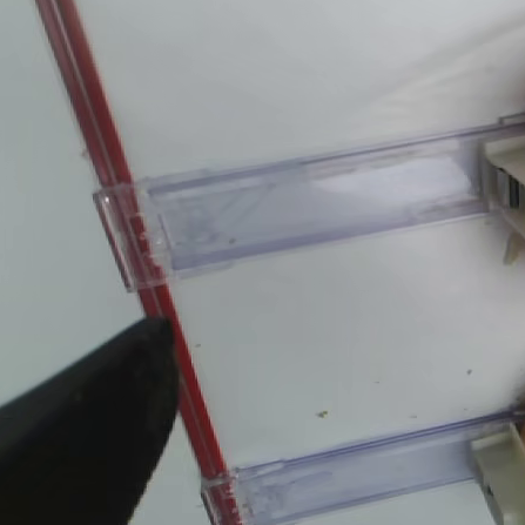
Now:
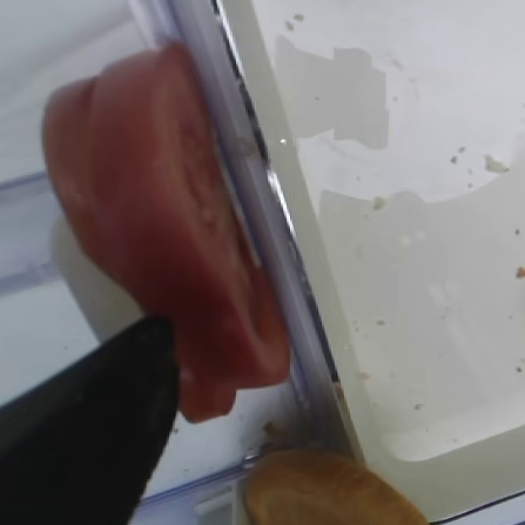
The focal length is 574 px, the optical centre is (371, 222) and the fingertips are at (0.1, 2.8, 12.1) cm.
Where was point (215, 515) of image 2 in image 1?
[491, 450]
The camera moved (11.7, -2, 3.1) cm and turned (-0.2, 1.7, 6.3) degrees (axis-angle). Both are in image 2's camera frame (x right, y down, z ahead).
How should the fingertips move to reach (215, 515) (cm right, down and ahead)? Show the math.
Match in image 1: (491, 450)
Lens distortion: small
Without the rotation = (491, 450) rotated by (0.2, -1.7, -6.3) degrees = (497, 433)
Shift in x = 497 - 215 = 282 px
Pixels from centre = 497 - 371 = 126 px
Depth = (focal length * move right - pixels from centre * move ahead) / shift = (574 * 11.7 - 126 * 3.1) / 282 = (6715.8 - 390.6) / 282 = 6325.2 / 282 = 22.4 cm
Right of the camera ~ -6.0 cm
Down from the camera ~ 11.3 cm
From the fingertips = (right, down, depth) - fingertips = (-6.0, 11.3, 22.4) - (0.1, 2.8, 12.1) = (-6.1, 8.5, 10.3) cm
Between the fingers? no
